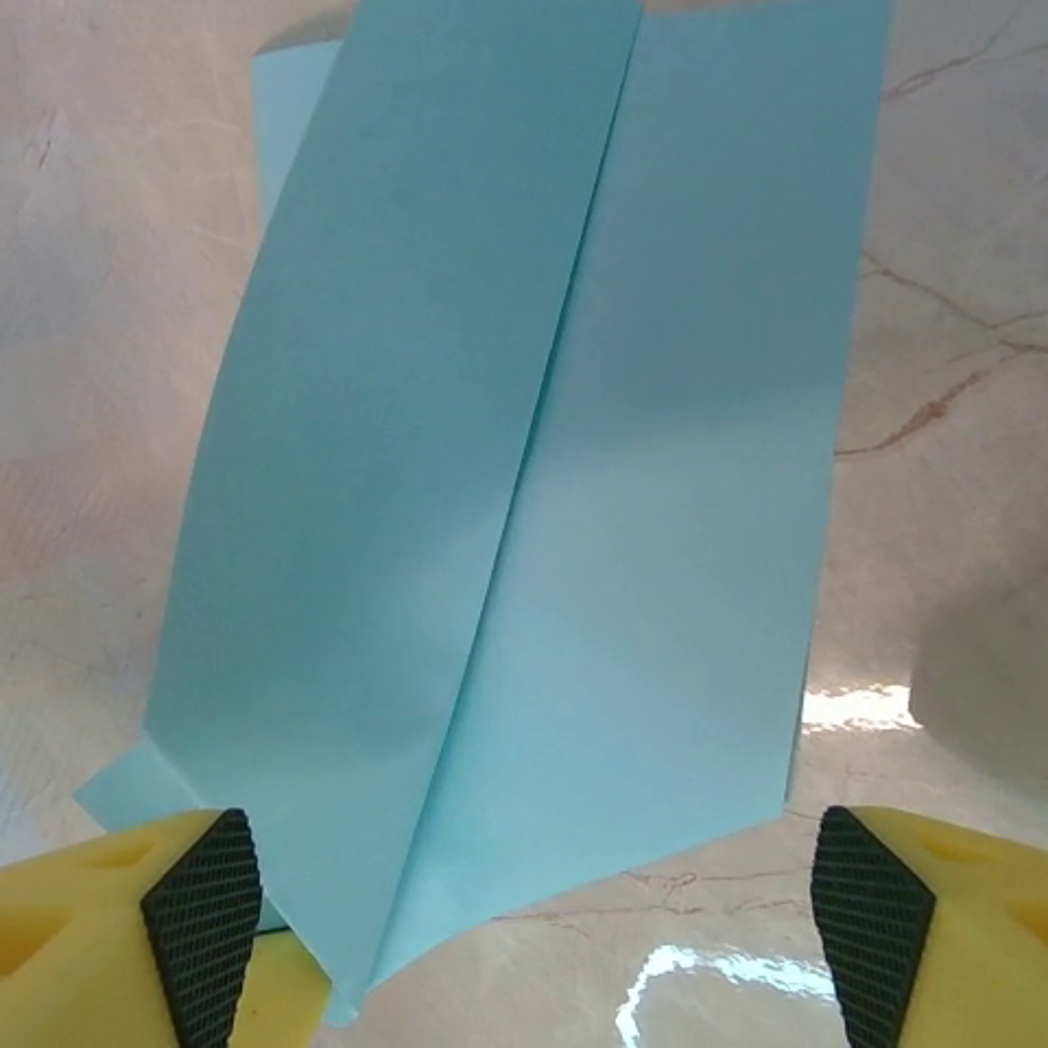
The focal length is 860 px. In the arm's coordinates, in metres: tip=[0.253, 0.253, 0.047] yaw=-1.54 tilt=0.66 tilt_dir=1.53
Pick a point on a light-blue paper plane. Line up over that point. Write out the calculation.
Light-blue paper plane: at (483, 653)
Spot straight below the gripper: (694, 693)
Offset right in the image: about -0.036 m
Offset up in the image: about -0.006 m (measured parallel to the ground, though from here the point appears above the landing spot)
Image right, in the arm's axes = (cos(yaw), sin(yaw)) = (cos(-1.54), sin(-1.54)) = (0.031, -1.000)
Image up, in the arm's axes = (-sin(yaw), cos(yaw)) = (1.000, 0.031)
Move = offset right * image right + offset up * image up = -0.036 * (0.031, -1.000) + (-0.006) * (1.000, 0.031) = (-0.007, 0.036) m
Target = tip + move = (0.253, 0.253) + (-0.007, 0.036) = (0.246, 0.289) m
Length of the move = sqrt((-0.007)^2 + 0.036^2) = 0.037 m
Lined up already (within 0.02 m)? 0.037 >= 0.02, so no
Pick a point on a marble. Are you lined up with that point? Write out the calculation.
Marble: at (46, 197)
Spot straight below the gripper: (694, 693)
Offset right in the image: about -0.153 m
Offset up in the image: about 0.063 m
Image right, in the arm's axes = (cos(yaw), sin(yaw)) = (cos(-1.54), sin(-1.54)) = (0.031, -1.000)
Image up, in the arm's axes = (-sin(yaw), cos(yaw)) = (1.000, 0.031)
Move = offset right * image right + offset up * image up = -0.153 * (0.031, -1.000) + 0.063 * (1.000, 0.031) = (0.058, 0.155) m
Target = tip + move = (0.253, 0.253) + (0.058, 0.155) = (0.311, 0.408) m
Length of the move = sqrt(0.058^2 + 0.155^2) = 0.165 m
Lined up (within 0.02 m)? 0.165 >= 0.02, so no
